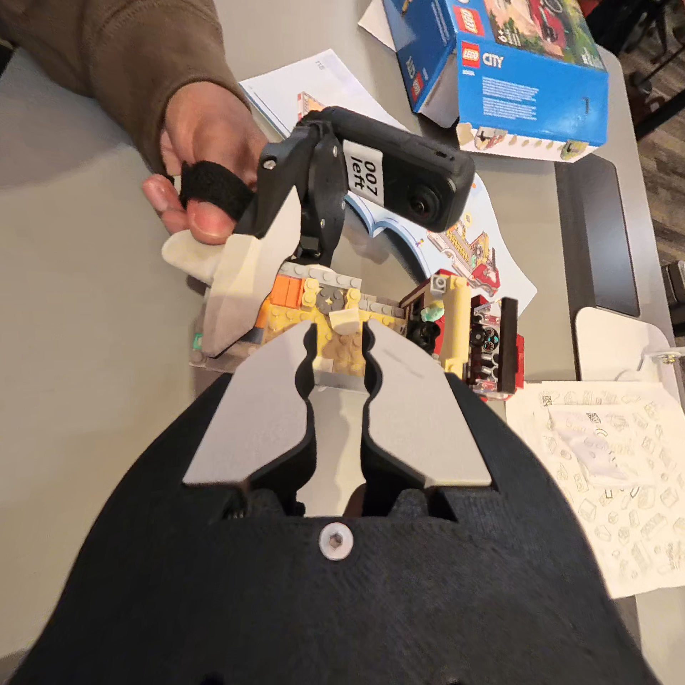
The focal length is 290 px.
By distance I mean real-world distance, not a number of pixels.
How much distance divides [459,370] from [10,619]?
0.273 metres

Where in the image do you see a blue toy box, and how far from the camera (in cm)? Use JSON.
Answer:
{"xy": [519, 81], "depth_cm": 29.5}

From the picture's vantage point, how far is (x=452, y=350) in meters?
0.125

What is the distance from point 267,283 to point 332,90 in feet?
0.966

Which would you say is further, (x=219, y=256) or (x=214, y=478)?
(x=219, y=256)

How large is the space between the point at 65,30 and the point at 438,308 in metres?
0.280

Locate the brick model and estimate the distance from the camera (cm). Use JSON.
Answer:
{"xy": [334, 334], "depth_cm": 16.1}

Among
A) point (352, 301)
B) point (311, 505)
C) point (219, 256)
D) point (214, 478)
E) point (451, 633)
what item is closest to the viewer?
point (451, 633)

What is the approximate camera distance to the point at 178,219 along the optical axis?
171 millimetres

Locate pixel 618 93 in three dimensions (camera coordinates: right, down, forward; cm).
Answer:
(48.1, -43.3, 50.0)

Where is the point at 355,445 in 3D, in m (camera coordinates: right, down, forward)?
(0.011, 0.084, 0.235)

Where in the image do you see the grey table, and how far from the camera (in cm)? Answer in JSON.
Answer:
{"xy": [74, 334], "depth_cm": 19.4}

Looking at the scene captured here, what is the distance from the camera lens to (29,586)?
16.2 centimetres

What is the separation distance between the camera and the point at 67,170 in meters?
0.215

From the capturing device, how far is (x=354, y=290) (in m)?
0.161

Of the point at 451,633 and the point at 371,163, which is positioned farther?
the point at 371,163

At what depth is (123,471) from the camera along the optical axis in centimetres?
18.6

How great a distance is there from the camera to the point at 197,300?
223 mm

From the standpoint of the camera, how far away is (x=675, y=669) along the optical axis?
0.278m

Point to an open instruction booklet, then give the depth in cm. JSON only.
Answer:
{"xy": [462, 238], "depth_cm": 28.8}

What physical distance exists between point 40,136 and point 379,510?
0.381m
